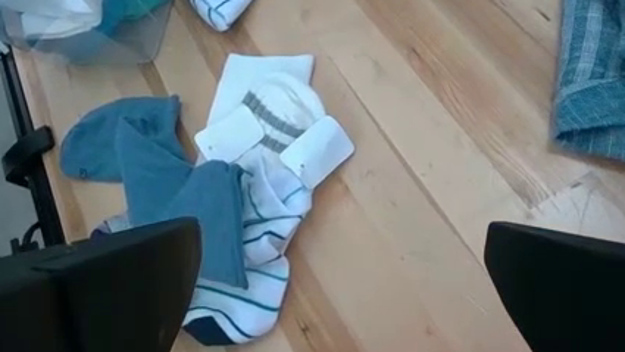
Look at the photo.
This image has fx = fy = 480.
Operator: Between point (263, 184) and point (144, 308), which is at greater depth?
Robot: point (263, 184)
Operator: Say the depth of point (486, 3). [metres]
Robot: 0.352 m
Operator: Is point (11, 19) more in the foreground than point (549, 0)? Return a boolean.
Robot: false
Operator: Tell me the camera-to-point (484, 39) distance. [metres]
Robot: 0.344 m
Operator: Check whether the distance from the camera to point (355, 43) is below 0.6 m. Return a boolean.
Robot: true
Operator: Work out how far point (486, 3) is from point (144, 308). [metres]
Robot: 0.345 m
